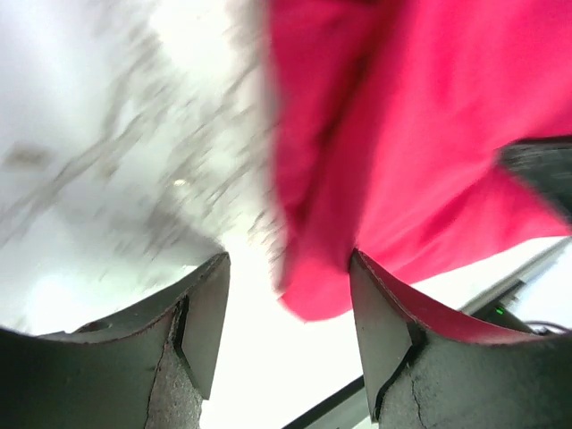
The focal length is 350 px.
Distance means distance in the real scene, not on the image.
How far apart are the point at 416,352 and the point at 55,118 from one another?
4.00 inches

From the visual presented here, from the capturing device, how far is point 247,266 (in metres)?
0.164

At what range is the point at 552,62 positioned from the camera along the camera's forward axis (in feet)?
0.461

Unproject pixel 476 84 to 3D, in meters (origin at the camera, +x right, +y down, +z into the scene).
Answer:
(0.073, -0.052, 0.137)

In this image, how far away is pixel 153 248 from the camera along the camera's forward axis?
0.127 m

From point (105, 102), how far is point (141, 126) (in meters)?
0.011

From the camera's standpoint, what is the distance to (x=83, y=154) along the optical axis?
0.096 m

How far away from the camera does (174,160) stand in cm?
11.3

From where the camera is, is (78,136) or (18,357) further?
(78,136)

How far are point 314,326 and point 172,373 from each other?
17.0cm

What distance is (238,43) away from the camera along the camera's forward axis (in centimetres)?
10.3

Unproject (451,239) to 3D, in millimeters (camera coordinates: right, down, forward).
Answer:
(87, 12, 188)

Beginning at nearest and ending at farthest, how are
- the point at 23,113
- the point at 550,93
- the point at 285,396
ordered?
the point at 23,113, the point at 550,93, the point at 285,396

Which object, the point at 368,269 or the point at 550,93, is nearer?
the point at 368,269

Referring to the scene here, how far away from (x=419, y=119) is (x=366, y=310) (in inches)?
2.85

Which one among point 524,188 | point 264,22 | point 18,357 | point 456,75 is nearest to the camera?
point 18,357

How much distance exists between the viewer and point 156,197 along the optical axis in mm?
117

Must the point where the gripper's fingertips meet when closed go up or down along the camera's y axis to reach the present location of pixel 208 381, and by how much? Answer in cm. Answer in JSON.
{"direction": "down", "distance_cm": 3.6}

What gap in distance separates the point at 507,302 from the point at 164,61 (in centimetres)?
67.2

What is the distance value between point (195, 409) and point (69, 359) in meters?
0.065

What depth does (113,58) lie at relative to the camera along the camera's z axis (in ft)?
0.288

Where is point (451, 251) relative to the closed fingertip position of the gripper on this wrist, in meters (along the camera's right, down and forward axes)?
(0.092, 0.001, 0.046)

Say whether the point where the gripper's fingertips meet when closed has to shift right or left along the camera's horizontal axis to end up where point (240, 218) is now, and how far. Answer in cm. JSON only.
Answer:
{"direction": "left", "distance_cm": 1.9}

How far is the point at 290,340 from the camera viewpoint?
234mm

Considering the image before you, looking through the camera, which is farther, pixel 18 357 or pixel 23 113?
pixel 23 113

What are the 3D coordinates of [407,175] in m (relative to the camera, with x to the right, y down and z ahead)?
(0.048, -0.017, 0.145)

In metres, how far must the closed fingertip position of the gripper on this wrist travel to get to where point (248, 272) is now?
0.027
